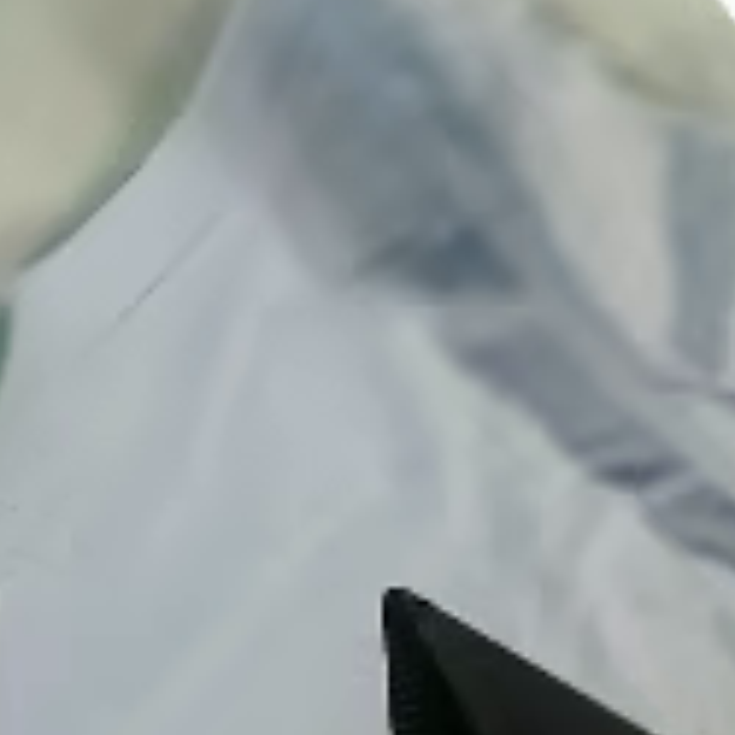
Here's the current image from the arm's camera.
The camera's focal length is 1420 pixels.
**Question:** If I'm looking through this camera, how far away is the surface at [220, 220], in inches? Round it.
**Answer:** 14 in

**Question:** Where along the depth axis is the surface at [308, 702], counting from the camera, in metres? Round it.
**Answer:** 0.42 m

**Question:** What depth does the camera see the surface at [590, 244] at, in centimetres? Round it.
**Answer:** 45 cm

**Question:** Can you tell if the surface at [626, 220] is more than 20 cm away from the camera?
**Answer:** yep

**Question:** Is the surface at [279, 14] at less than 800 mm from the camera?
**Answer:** yep

